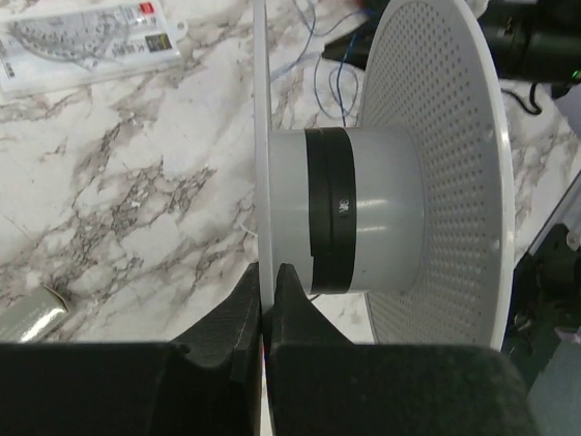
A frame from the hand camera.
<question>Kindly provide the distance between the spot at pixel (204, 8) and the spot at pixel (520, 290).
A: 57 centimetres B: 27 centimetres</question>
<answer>A: 57 centimetres</answer>
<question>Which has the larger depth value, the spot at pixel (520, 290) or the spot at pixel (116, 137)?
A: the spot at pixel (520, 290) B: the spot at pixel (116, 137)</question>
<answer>A: the spot at pixel (520, 290)</answer>
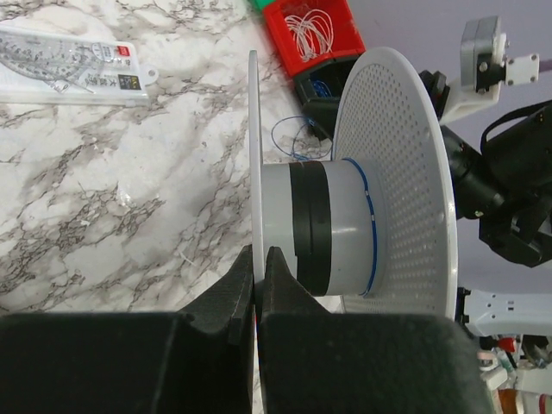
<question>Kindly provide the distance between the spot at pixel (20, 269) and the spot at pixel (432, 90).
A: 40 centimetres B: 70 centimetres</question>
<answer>A: 40 centimetres</answer>
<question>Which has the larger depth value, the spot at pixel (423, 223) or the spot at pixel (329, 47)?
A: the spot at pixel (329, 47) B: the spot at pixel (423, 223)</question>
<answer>A: the spot at pixel (329, 47)</answer>
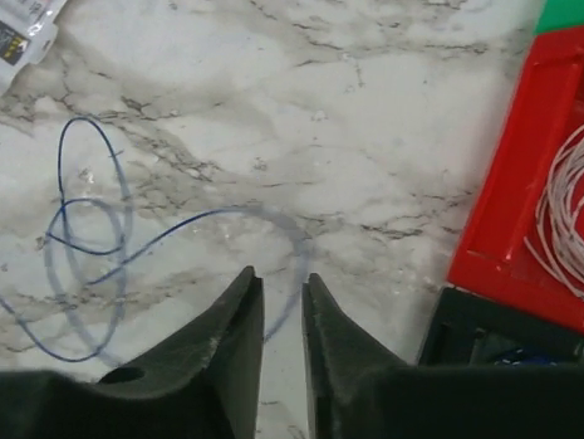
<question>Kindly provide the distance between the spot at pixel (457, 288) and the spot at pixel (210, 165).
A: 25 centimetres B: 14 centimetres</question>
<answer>B: 14 centimetres</answer>
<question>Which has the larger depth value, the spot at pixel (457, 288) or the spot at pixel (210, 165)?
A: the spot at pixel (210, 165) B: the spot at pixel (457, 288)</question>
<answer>A: the spot at pixel (210, 165)</answer>
